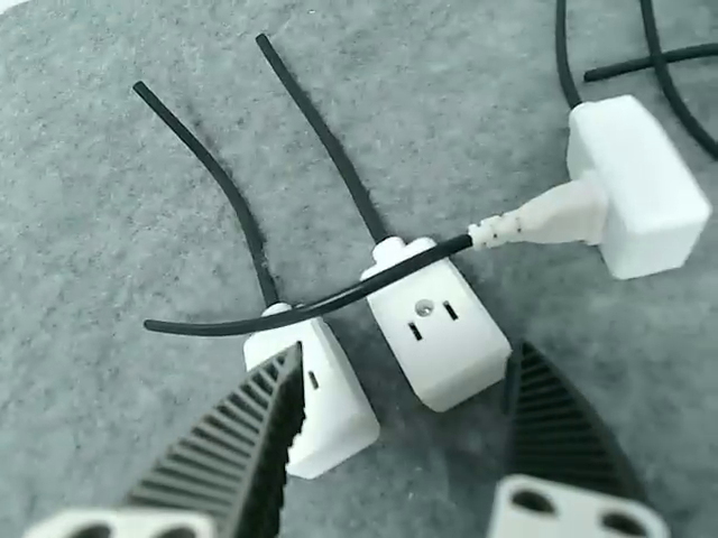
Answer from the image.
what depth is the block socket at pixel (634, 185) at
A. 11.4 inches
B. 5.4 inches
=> B.
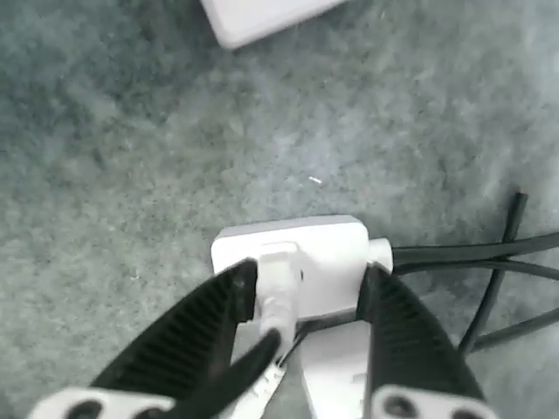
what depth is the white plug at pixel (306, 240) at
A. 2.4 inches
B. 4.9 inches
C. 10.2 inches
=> B.
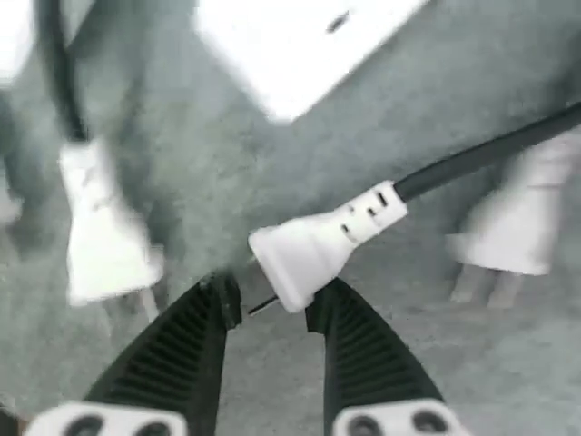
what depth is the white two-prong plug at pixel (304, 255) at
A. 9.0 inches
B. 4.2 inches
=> B.
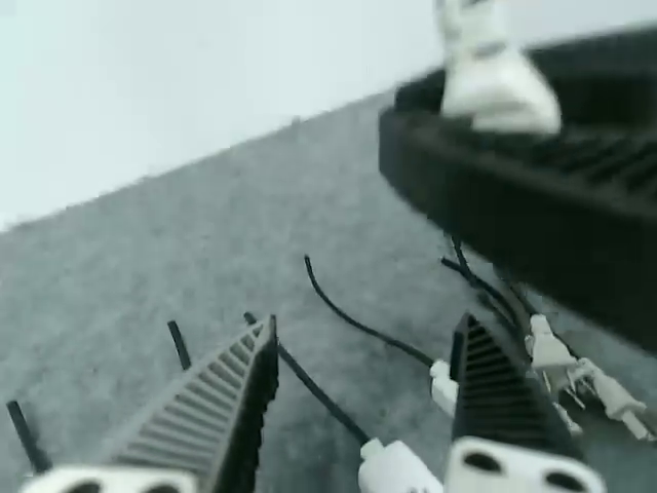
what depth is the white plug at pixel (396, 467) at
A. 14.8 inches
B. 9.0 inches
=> B.
